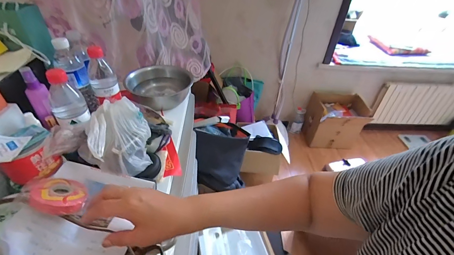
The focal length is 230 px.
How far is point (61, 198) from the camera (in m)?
0.381
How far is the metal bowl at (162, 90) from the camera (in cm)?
74.8
